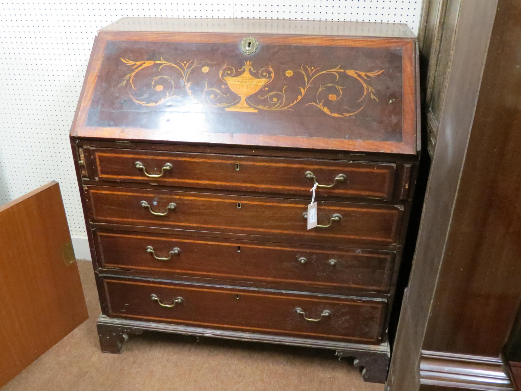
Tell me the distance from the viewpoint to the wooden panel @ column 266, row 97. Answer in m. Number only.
1.70
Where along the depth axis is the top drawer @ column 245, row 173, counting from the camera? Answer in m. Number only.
1.69
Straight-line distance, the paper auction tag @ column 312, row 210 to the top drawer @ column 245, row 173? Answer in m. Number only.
0.21
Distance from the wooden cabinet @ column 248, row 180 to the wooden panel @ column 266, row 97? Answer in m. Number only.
0.24
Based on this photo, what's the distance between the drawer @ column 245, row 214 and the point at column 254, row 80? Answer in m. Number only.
0.38
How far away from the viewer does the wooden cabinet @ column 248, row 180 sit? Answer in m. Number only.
1.70
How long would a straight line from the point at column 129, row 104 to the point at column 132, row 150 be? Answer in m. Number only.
0.13
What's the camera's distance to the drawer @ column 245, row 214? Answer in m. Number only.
1.76
